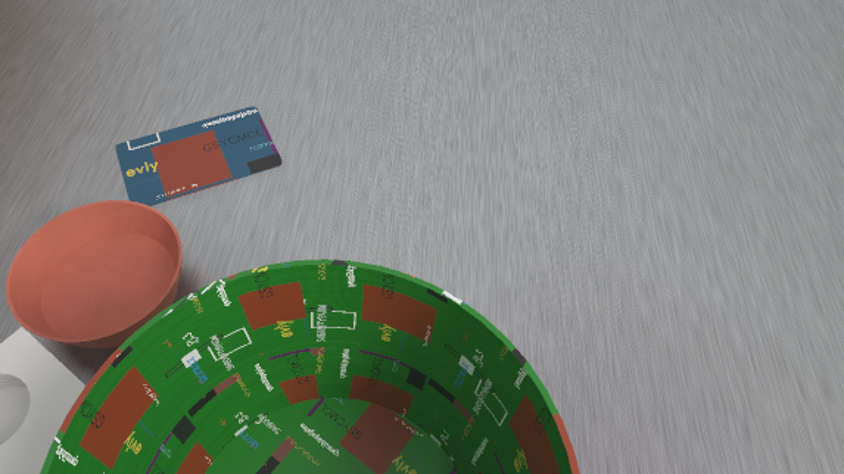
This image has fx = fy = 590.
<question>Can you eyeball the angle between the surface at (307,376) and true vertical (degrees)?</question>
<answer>10°.</answer>
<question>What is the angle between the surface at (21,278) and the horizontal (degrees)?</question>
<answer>71°.</answer>
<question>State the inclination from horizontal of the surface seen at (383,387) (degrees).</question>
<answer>79°.</answer>
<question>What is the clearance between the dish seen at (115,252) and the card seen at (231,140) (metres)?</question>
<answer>0.02 m.</answer>
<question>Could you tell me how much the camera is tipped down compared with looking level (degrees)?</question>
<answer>53°.</answer>
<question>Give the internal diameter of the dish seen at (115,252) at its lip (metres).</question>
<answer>0.07 m.</answer>
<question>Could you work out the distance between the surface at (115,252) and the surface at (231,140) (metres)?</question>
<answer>0.10 m.</answer>
